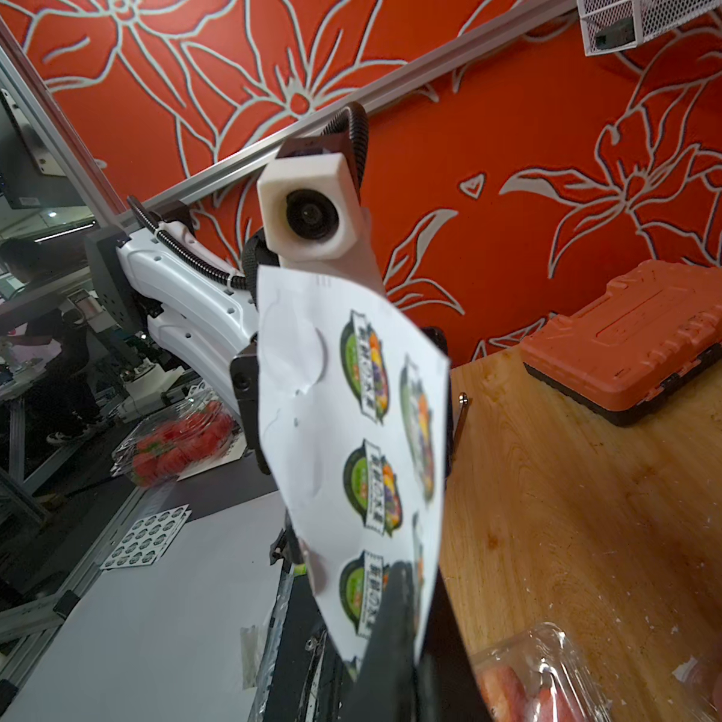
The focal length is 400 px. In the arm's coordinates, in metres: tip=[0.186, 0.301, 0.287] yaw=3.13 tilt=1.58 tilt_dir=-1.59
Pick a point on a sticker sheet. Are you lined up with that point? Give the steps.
Sticker sheet: pixel (353, 372)
Going straight down, the gripper lands at: (418, 582)
Gap right in the image ≈ 0.003 m
Gap up in the image ≈ 0.017 m
Image right, in the arm's axes = (cos(yaw), sin(yaw)) = (cos(3.13), sin(3.13)) = (-1.000, 0.012)
Image up, in the arm's axes = (-sin(yaw), cos(yaw)) = (-0.012, -1.000)
Move = gap right × image right + gap up × image up = 0.003 × (-1.000, 0.012) + 0.017 × (-0.012, -1.000) = (-0.003, -0.017) m
New position = tip + move = (0.186, 0.301) + (-0.003, -0.017) = (0.183, 0.284) m
Distance to move = √((-0.003)² + (-0.017)²) = 0.017 m
Lined up (within 0.02 m)? 0.017 < 0.02, so yes
